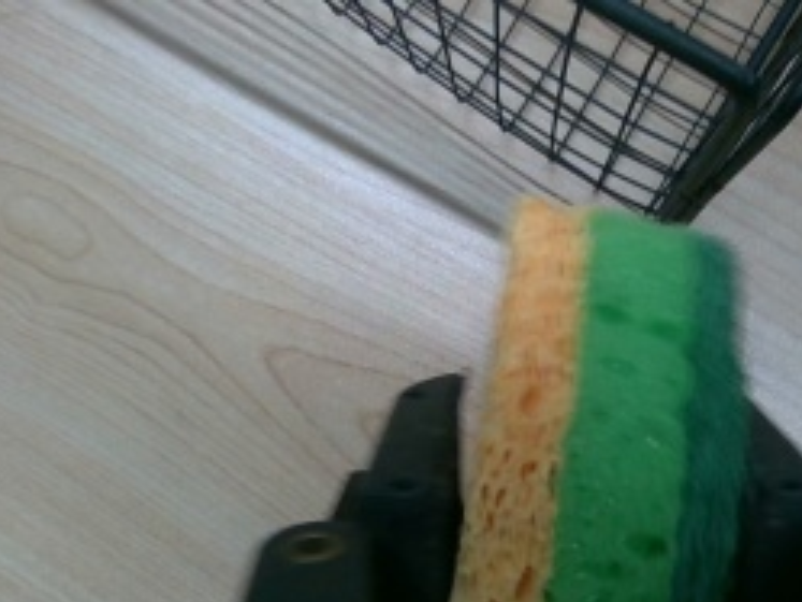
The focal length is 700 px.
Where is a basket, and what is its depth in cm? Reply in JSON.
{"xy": [671, 117], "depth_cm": 17.1}
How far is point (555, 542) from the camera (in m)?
0.067
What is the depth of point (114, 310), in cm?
17.5
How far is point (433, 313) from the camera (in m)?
0.172
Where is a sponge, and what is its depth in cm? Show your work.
Position in the image: (610, 442)
Opposite edges: (475, 483), (736, 525)
Span in the image = √((736 − 475)² + (525 − 483)²) = 264 px
Real span ≈ 2.7 cm
Distance = focal length × real span / span in the image = 700 × 2.7 / 264 = 7.2 cm
